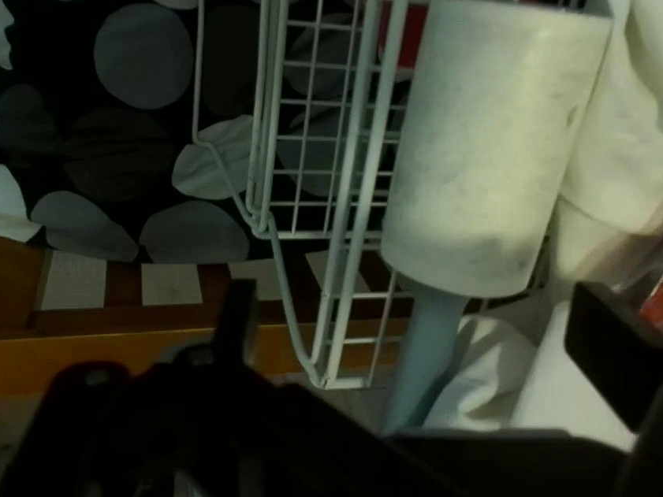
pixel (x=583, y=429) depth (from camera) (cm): 25.1
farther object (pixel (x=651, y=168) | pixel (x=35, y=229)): pixel (x=35, y=229)
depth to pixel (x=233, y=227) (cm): 60.1
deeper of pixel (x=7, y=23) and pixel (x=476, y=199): pixel (x=7, y=23)
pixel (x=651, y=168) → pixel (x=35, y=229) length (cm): 58.4
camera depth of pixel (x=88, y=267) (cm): 63.3
